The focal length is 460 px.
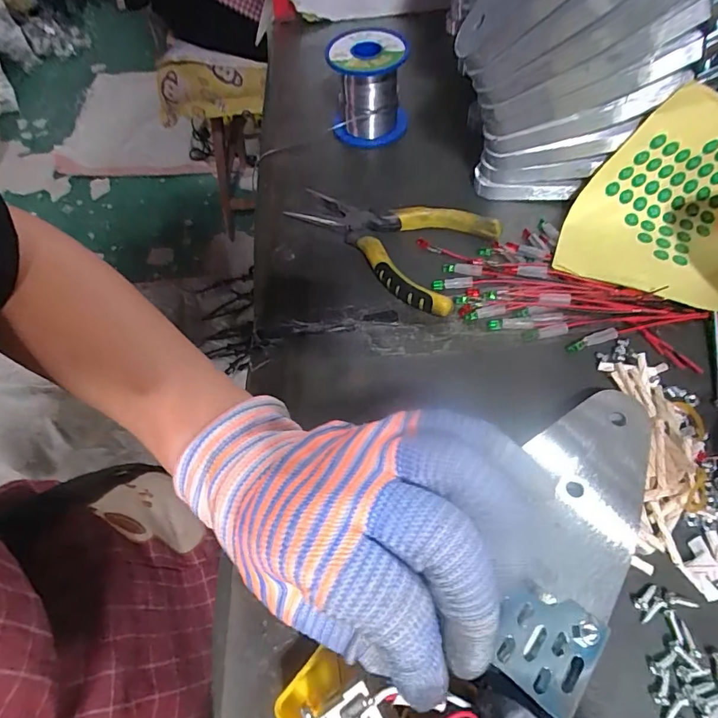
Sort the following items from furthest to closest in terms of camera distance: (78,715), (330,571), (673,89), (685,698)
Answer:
1. (673,89)
2. (78,715)
3. (685,698)
4. (330,571)

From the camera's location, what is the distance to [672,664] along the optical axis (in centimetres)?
19.9

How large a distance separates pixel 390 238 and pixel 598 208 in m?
0.150

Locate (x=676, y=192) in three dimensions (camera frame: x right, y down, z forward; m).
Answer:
(0.225, -0.118, 0.323)

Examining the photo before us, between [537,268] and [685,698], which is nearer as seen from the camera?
[685,698]

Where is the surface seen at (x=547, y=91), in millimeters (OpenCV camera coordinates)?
(116, -164, 280)

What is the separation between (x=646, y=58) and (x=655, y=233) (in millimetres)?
113

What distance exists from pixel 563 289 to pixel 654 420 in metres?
0.095

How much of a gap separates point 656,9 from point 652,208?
0.128 meters

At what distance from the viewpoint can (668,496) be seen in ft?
0.752

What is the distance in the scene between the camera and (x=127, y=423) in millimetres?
226

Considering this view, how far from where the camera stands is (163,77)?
40.16 inches

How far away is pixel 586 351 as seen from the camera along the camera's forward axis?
27.9 centimetres

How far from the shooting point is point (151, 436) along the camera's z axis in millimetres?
214

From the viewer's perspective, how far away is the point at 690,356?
0.891 ft

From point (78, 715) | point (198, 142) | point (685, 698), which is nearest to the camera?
point (685, 698)

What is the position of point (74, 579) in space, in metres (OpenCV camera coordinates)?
(-0.160, 0.124, 0.257)

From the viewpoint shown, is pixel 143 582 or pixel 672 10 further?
pixel 143 582

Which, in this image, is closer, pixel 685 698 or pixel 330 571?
pixel 330 571

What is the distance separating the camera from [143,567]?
29.3 cm

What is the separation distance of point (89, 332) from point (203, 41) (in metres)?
1.104

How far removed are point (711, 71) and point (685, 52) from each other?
25 mm

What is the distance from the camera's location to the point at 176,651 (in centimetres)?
28.1
